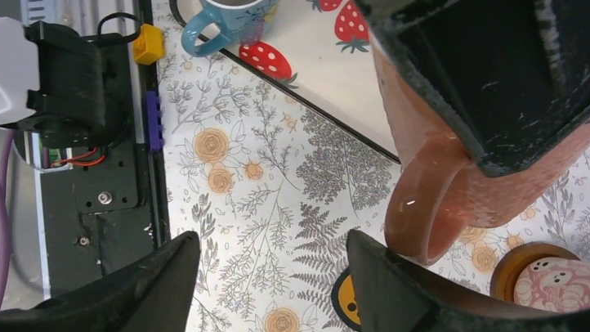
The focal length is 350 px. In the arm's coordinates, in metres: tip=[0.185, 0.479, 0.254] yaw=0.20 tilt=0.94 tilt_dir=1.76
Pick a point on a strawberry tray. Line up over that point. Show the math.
Strawberry tray: at (315, 42)
Going straight down, the gripper lands at: (274, 225)
Offset right in the picture ≈ 0.049 m
Offset up in the picture ≈ 0.206 m
Picture right, in the arm's axes = (cos(yaw), sin(yaw)) = (cos(0.20), sin(0.20)) = (0.980, 0.199)
Picture up, in the arm's axes = (-sin(yaw), cos(yaw)) = (-0.199, 0.980)
Move = offset right × picture right + offset up × picture up = 0.049 × (0.980, 0.199) + 0.206 × (-0.199, 0.980) = (0.007, 0.212) m
New position = tip + move = (0.185, 0.479) + (0.007, 0.212) = (0.192, 0.691) m
Length of the move = √(0.007² + 0.212²) = 0.212 m
Lined up already (within 0.02 m)? 0.212 ≥ 0.02, so no
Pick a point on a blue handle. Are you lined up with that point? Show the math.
Blue handle: at (203, 20)
Going straight down, the gripper lands at: (274, 225)
Offset right in the picture ≈ -0.061 m
Offset up in the picture ≈ 0.185 m
Picture right, in the arm's axes = (cos(yaw), sin(yaw)) = (cos(0.20), sin(0.20)) = (0.980, 0.199)
Picture up, in the arm's axes = (-sin(yaw), cos(yaw)) = (-0.199, 0.980)
Move = offset right × picture right + offset up × picture up = -0.061 × (0.980, 0.199) + 0.185 × (-0.199, 0.980) = (-0.097, 0.169) m
New position = tip + move = (0.185, 0.479) + (-0.097, 0.169) = (0.088, 0.648) m
Length of the move = √((-0.097)² + 0.169²) = 0.195 m
Lined up (within 0.02 m)? 0.195 ≥ 0.02, so no
